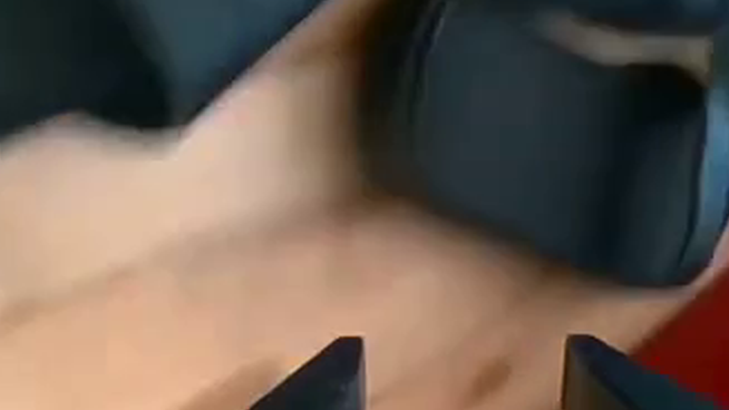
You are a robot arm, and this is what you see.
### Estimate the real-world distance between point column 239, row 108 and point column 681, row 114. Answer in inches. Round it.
around 7 in

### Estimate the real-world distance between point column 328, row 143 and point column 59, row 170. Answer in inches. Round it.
around 4 in

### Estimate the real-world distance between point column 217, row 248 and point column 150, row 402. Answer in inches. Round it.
around 2 in

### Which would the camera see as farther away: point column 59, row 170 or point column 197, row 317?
point column 197, row 317

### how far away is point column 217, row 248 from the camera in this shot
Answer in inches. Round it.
around 9 in

